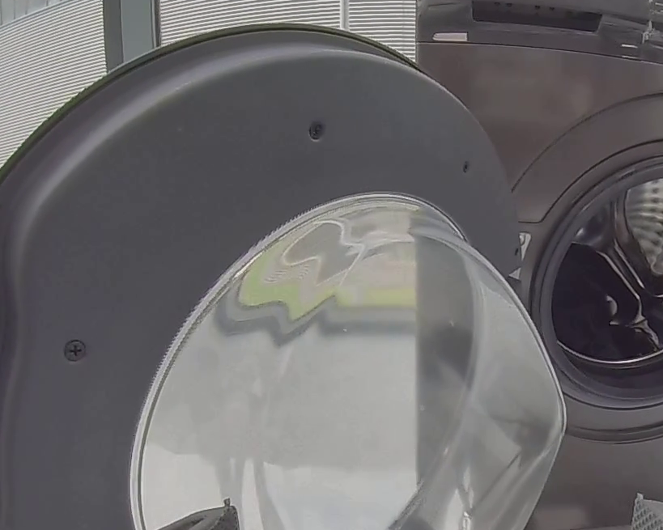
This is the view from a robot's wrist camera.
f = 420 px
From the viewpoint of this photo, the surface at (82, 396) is 14 cm away.
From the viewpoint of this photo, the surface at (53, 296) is 13 cm away.
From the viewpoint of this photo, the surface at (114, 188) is 14 cm away.
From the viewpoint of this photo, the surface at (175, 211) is 15 cm away.
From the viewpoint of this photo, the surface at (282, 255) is 19 cm away.
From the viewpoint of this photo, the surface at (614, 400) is 44 cm away.
